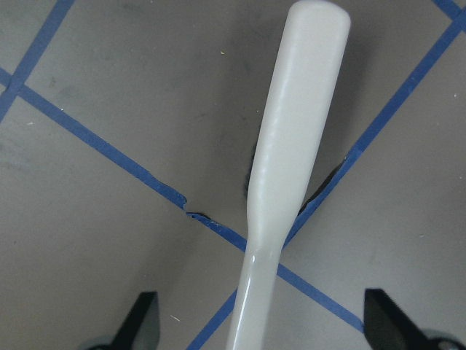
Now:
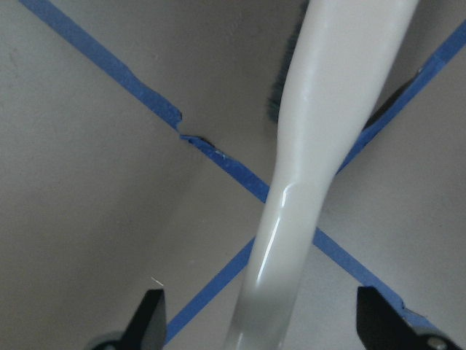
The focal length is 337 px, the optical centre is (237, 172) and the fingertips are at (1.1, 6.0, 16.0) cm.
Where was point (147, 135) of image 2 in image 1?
[163, 214]
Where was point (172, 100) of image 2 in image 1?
[179, 190]
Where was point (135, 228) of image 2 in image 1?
[157, 280]
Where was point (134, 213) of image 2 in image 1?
[156, 269]
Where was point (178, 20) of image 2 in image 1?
[180, 139]
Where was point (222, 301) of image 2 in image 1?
[224, 330]
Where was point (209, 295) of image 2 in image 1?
[214, 326]
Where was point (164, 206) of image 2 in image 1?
[177, 263]
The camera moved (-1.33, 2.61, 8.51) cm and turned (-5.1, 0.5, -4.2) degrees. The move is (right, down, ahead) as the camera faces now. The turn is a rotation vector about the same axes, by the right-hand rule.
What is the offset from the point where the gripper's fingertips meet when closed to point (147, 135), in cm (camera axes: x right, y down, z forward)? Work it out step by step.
Same point in image 1: (163, 214)
Lens distortion: small
Without the rotation = (163, 214) rotated by (5.1, -0.5, 4.2) degrees = (159, 178)
Disparity in y = 178 − 135 = 43 px
Pixels from centre = 178 − 172 = 6 px
Depth = (focal length × move down − pixels from centre × move ahead) / disparity = (337 × 2.61 − 6 × 8.51) / 43 = (879.57 − 51.06) / 43 = 828.51 / 43 = 19.3 cm
Right of the camera = (x − centre x) × depth / focal length = (147 − 237) × 19.3 / 337 = -5.2 cm
Down from the camera = (y − centre y) × depth / focal length = (135 − 172) × 19.3 / 337 = -2.1 cm
From the fingertips = (right, down, depth) − fingertips = (-5.2, -2.1, 19.3) − (1.1, 6.0, 16.0) = (-6.3, -8.1, 3.3) cm
Between the fingers? no
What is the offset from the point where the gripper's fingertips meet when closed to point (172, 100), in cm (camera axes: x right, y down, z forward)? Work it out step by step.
Same point in image 1: (179, 190)
Lens distortion: small
Without the rotation = (179, 190) rotated by (5.1, -0.5, 4.2) degrees = (176, 156)
Disparity in y = 156 − 100 = 56 px
Pixels from centre = 156 − 172 = -16 px
Depth = (focal length × move down − pixels from centre × move ahead) / disparity = (337 × 2.61 − (-16) × 8.51) / 56 = (879.57 − (-136.16)) / 56 = 1015.73 / 56 = 18.1 cm
Right of the camera = (x − centre x) × depth / focal length = (172 − 237) × 18.1 / 337 = -3.5 cm
Down from the camera = (y − centre y) × depth / focal length = (100 − 172) × 18.1 / 337 = -3.9 cm
From the fingertips = (right, down, depth) − fingertips = (-3.5, -3.9, 18.1) − (1.1, 6.0, 16.0) = (-4.6, -9.9, 2.1) cm
Between the fingers? no
